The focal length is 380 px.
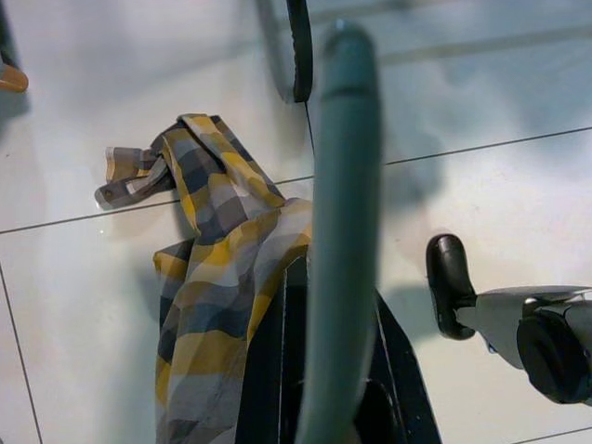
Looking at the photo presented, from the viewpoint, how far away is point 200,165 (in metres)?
0.510

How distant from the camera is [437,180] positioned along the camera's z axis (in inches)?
26.44

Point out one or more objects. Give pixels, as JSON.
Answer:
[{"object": "teal hanger", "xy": [348, 165]}]

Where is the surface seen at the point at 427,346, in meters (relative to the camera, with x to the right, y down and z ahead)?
(0.239, 0.226, 0.682)

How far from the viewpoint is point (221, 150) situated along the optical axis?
0.490 metres

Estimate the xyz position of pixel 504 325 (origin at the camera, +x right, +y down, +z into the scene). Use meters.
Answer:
(0.250, 0.125, 0.449)

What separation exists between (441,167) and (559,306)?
0.353m

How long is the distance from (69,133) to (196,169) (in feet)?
0.926

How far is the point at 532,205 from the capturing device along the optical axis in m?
0.687

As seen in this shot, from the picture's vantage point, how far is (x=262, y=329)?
0.081 metres

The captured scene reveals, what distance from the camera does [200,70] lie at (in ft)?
2.088

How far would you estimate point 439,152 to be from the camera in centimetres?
67.0

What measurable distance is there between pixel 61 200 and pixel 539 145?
33.48 inches

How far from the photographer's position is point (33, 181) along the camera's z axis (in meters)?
0.624

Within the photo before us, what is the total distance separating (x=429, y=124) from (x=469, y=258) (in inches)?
10.01
